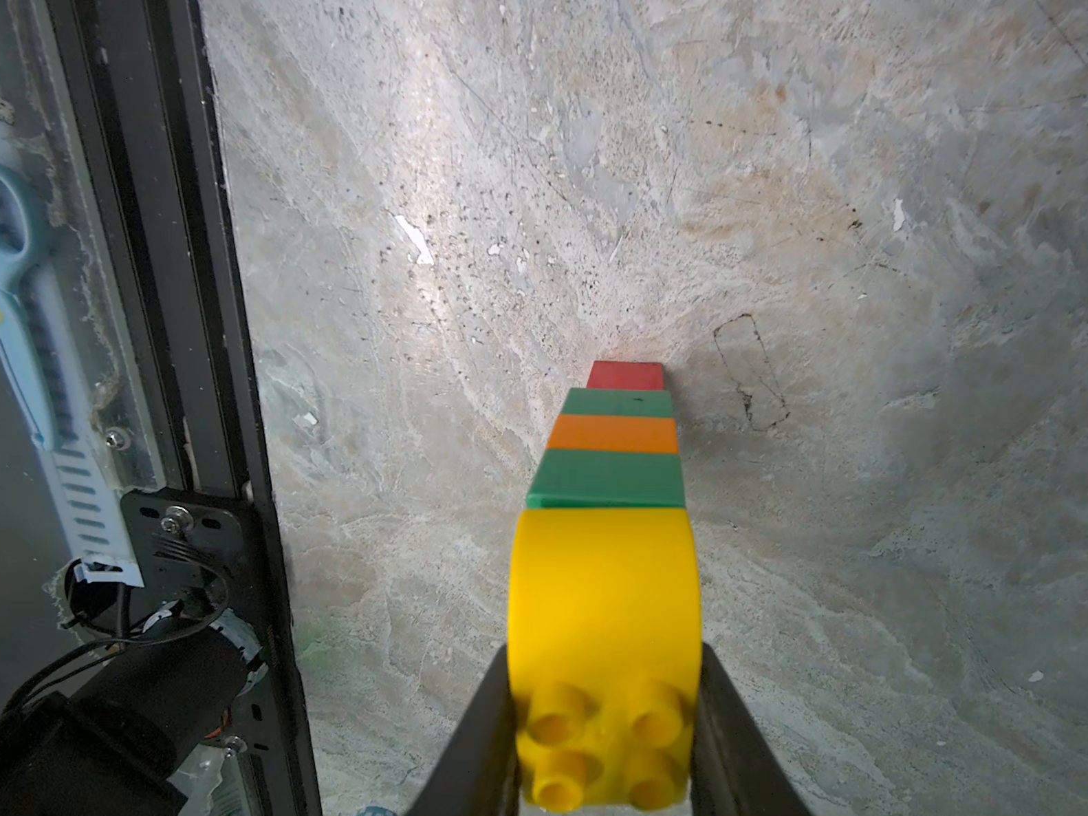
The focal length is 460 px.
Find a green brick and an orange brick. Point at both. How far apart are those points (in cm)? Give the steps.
Green brick: at (581, 477), depth ~ 10.0 cm
Orange brick: at (617, 434), depth ~ 11.7 cm
Difference across the image ~ 1.2 cm
Depth difference = 11.7 - 10.0 = 1.7 cm
Total distance = sqrt(difference across the image**2 + depth difference**2) = sqrt(1.2**2 + 1.7**2) = 2.1 cm
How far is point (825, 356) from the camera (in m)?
0.214
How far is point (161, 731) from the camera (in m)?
0.241
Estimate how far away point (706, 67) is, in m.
0.177
